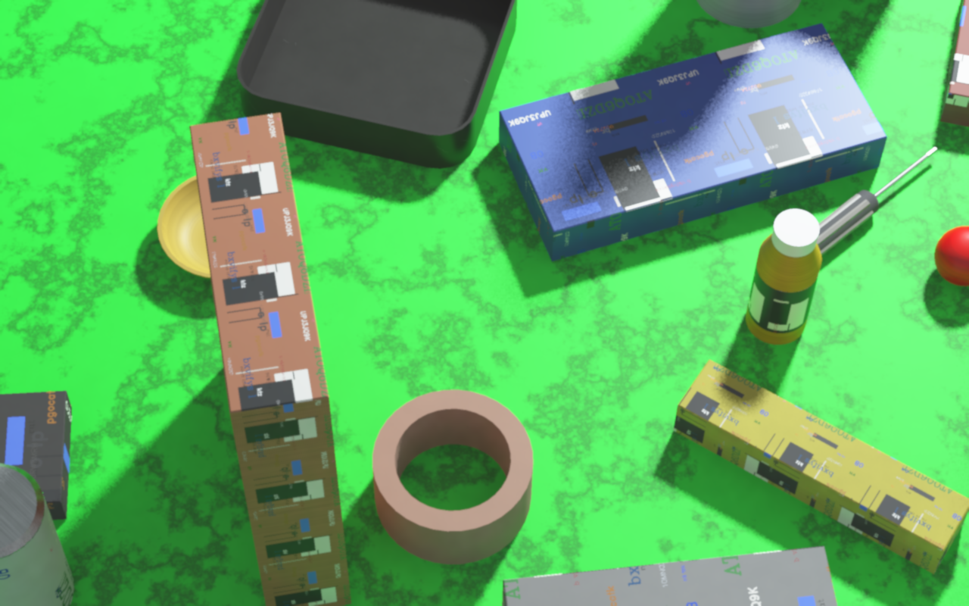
> Depth comparison between the screwdriver at x=856, y=211 and the surface at x=295, y=443: which is farther?
The screwdriver at x=856, y=211.
> Depth comparison between the box at x=689, y=140 and the surface at x=271, y=547: which is farther?
The box at x=689, y=140.
> Tell me the distance from the viewpoint to the bottle at x=784, y=279.
Roughly 1.41 m.
> Need depth of the surface at x=302, y=560 from the camera.
Roughly 1.31 m.
> For the log: distance between the screwdriver at x=856, y=211 and the surface at x=271, y=547?
Roughly 0.51 m.
> Please compute the straight-line distance between the box at x=689, y=140 and the bottle at x=784, y=279.
Roughly 0.16 m.
> So how far is the surface at x=302, y=560 from the surface at x=295, y=443?
Roughly 0.15 m.
> does the camera sit more than 2 m from the surface at x=448, y=574
True or false?
False.
